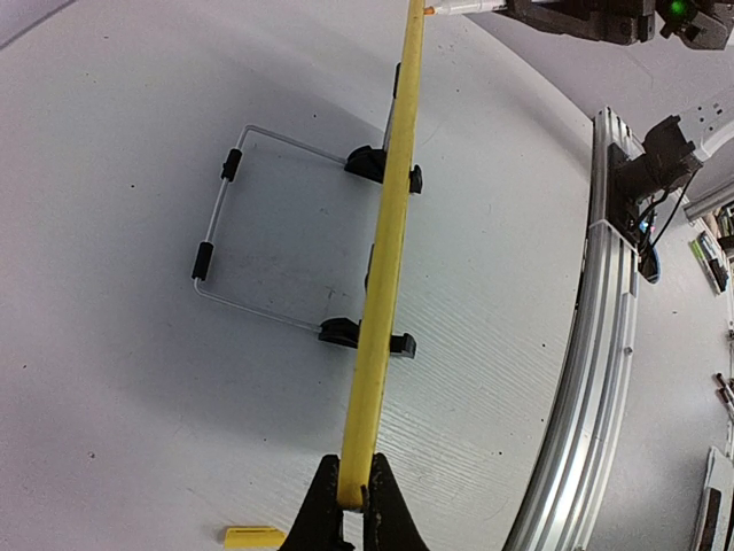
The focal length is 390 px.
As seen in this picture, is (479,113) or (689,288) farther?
(689,288)

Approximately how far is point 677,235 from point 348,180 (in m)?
0.67

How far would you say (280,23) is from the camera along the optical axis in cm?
39.8

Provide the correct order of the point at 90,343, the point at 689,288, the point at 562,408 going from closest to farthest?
the point at 90,343 → the point at 562,408 → the point at 689,288

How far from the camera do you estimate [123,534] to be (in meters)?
0.19

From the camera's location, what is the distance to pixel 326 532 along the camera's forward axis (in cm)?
6.0

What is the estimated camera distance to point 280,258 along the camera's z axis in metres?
0.30

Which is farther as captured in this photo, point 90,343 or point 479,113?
point 479,113

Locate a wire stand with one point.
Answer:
(202,262)

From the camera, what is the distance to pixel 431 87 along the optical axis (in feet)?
1.46

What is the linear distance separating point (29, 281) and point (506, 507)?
43.9cm

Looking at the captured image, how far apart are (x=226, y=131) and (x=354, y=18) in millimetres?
270

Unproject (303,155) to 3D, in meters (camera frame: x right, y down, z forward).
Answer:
(-0.049, -0.102, 0.341)

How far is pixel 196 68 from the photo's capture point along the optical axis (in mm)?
336

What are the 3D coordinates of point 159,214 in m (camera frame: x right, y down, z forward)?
(-0.154, -0.043, 0.278)

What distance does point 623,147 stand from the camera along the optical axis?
565 millimetres

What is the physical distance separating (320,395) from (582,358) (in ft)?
0.95

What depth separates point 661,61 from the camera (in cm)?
46.9
